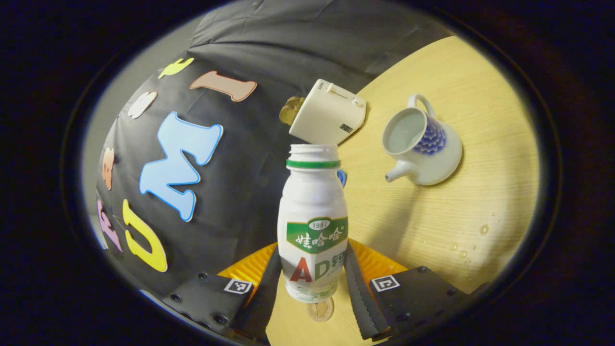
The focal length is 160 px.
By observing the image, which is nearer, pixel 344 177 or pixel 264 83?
pixel 344 177

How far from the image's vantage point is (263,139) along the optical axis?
1.682ft

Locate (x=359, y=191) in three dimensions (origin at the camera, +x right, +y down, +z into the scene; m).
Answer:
(0.103, 0.038, 0.319)

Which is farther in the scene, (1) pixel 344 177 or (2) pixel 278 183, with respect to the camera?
(2) pixel 278 183

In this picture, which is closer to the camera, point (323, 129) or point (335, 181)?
point (335, 181)

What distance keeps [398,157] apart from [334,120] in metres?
0.283

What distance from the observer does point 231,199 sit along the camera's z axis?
45.2 cm

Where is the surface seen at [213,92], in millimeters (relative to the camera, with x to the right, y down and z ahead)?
(-393, -381, 444)

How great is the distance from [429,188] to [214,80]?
2.682 ft

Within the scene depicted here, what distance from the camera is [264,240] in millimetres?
488

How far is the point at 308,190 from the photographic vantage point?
0.091 metres

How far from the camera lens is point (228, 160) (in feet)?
1.503

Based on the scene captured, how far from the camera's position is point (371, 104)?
43.0cm

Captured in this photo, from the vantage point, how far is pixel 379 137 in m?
0.331

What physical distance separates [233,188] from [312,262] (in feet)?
1.454

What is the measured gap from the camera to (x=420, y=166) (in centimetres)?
15.1

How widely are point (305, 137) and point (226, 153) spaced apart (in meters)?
0.279

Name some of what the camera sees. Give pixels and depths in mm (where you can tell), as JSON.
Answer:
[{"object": "uncapped bottle", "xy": [313, 221], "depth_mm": 88}, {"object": "lidless teapot", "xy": [423, 143]}]
